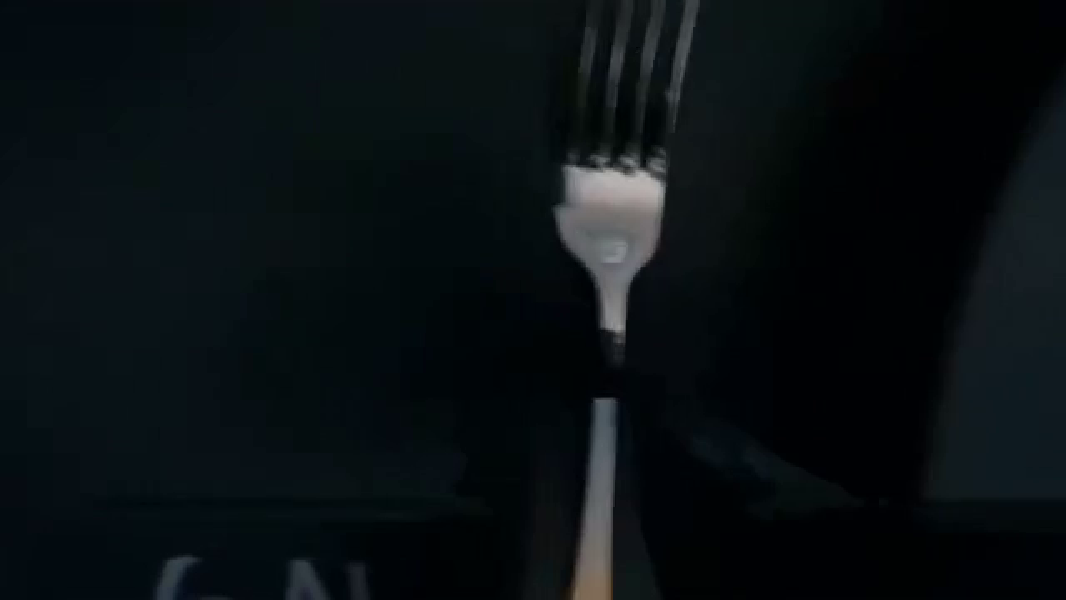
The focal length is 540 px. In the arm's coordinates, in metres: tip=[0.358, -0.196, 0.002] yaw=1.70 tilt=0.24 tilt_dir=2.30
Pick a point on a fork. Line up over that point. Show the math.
Fork: at (620, 184)
Where the gripper would land: (581, 392)
Gap right in the picture ≈ 0.008 m
Gap up in the picture ≈ 0.042 m
Picture right, in the arm's axes = (cos(yaw), sin(yaw)) = (cos(1.70), sin(1.70)) = (-0.129, 0.992)
Picture up, in the arm's axes = (-sin(yaw), cos(yaw)) = (-0.992, -0.129)
Move = gap right · picture right + gap up · picture up = 0.008 · (-0.129, 0.992) + 0.042 · (-0.992, -0.129) = (-0.043, 0.003) m
Goal = tip + move = (0.358, -0.196) + (-0.043, 0.003) = (0.315, -0.193) m
Length of the move = √((-0.043)² + 0.003²) = 0.043 m
Lined up to begin with (within 0.02 m)? 0.043 ≥ 0.02, so no
